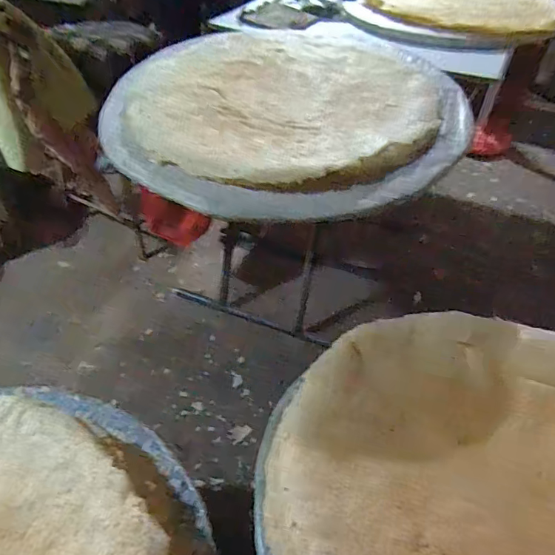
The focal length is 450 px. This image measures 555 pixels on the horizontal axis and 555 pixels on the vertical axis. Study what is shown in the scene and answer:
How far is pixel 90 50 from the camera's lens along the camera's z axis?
1.30 meters

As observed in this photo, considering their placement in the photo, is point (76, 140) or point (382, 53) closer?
point (382, 53)

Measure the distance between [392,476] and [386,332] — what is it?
10.42 inches

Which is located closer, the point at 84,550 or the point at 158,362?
the point at 84,550

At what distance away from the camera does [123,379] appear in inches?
49.79

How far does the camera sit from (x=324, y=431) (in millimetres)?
611

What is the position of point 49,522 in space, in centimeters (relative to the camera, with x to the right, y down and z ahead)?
(-28.0, 30.1, 55.8)

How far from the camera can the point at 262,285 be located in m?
1.45

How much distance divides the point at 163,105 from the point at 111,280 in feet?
3.17

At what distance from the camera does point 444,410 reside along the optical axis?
674 mm

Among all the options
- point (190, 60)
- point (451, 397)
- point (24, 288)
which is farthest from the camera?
point (24, 288)

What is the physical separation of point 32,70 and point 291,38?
0.67 m

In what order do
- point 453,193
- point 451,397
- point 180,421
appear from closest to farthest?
point 451,397 < point 180,421 < point 453,193

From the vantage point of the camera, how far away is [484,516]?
55.4 cm

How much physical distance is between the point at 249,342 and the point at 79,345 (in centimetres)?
49.1

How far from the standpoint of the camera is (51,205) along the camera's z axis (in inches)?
60.90

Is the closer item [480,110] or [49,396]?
[49,396]

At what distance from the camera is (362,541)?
508 mm

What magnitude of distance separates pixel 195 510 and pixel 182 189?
0.49 meters

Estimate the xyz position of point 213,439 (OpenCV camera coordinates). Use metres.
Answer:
(-0.161, 0.406, 1.139)

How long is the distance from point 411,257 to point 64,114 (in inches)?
44.99

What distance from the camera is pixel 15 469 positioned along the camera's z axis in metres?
0.60

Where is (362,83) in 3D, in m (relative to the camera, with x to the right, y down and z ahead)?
(0.182, -0.413, 0.968)
